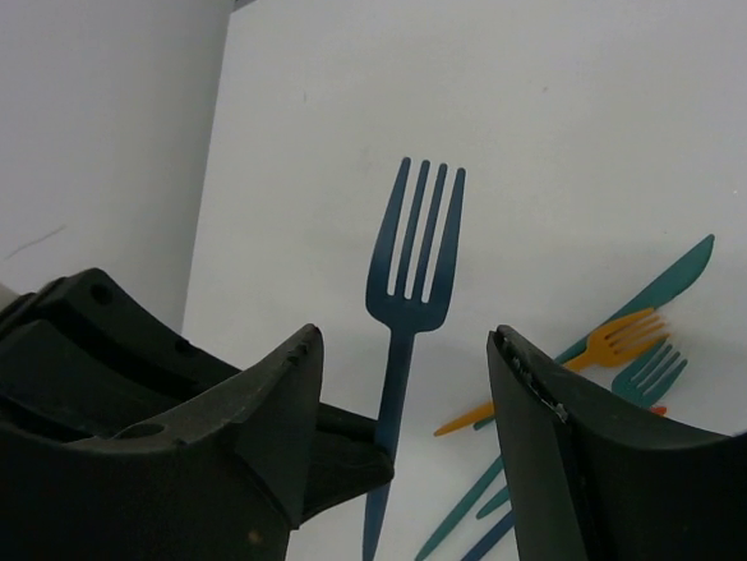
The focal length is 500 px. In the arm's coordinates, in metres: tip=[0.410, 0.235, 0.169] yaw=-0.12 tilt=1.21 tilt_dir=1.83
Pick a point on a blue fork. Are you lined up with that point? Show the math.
Blue fork: at (410, 317)
Going straight down, the gripper lands at: (405, 336)
Offset right in the image ≈ 0.008 m
Offset up in the image ≈ 0.004 m
Image right, in the arm's axes = (cos(yaw), sin(yaw)) = (cos(-0.12), sin(-0.12)) = (0.993, -0.120)
Image up, in the arm's axes = (-sin(yaw), cos(yaw)) = (0.120, 0.993)
Move = offset right × image right + offset up × image up = 0.008 × (0.993, -0.120) + 0.004 × (0.120, 0.993) = (0.008, 0.003) m
Goal = tip + move = (0.410, 0.235) + (0.008, 0.003) = (0.418, 0.238) m
Distance to move = √(0.008² + 0.003²) = 0.009 m
Lined up (within 0.02 m)? 0.009 < 0.02, so yes
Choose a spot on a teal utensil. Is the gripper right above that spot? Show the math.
Teal utensil: at (480, 487)
Going straight down, the gripper lands at: (405, 336)
Offset right in the image ≈ -0.112 m (as if seen from straight overhead; perspective puts the point's pixel right of the landing spot)
Offset up in the image ≈ -0.089 m
Image right, in the arm's axes = (cos(yaw), sin(yaw)) = (cos(-0.12), sin(-0.12)) = (0.993, -0.120)
Image up, in the arm's axes = (-sin(yaw), cos(yaw)) = (0.120, 0.993)
Move = offset right × image right + offset up × image up = -0.112 × (0.993, -0.120) + (-0.089) × (0.120, 0.993) = (-0.122, -0.075) m
Goal = tip + move = (0.410, 0.235) + (-0.122, -0.075) = (0.288, 0.160) m
Distance to move = √((-0.122)² + (-0.075)²) = 0.143 m
Lined up (within 0.02 m)? 0.143 ≥ 0.02, so no
